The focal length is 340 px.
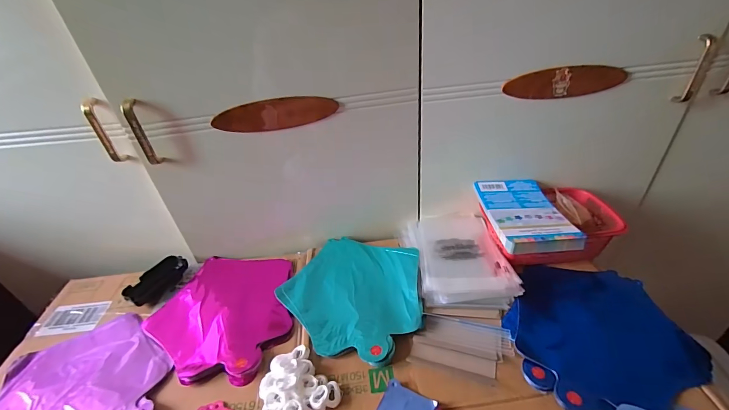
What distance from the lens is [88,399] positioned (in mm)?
475

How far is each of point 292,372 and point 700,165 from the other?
55.15 inches

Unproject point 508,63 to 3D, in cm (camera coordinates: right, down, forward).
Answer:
(29.9, -29.4, 71.5)

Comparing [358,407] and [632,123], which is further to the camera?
[632,123]

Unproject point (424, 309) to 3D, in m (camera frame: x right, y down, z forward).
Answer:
(0.096, 0.167, 0.550)

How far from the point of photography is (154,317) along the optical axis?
1.945ft

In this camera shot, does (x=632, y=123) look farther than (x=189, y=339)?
Yes

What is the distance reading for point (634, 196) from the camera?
72.2 cm

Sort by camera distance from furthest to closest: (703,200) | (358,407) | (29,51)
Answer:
(29,51)
(703,200)
(358,407)

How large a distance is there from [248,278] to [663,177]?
1447mm

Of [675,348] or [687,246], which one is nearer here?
[675,348]

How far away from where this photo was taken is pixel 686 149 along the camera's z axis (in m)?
1.142

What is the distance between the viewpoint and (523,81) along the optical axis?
21.76 inches

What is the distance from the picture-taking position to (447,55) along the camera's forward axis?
28.71 inches

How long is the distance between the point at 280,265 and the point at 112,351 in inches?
11.31

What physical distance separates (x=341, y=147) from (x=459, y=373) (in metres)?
0.498

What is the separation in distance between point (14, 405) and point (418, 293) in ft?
1.964

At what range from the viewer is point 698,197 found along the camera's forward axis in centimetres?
114.6

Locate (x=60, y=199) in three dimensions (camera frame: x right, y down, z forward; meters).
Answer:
(-0.864, -0.016, 0.977)

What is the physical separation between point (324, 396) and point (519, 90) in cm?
54.3

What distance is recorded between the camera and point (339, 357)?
496mm

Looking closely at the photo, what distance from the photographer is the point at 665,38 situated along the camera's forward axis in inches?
22.51

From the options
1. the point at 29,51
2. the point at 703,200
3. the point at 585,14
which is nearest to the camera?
the point at 585,14
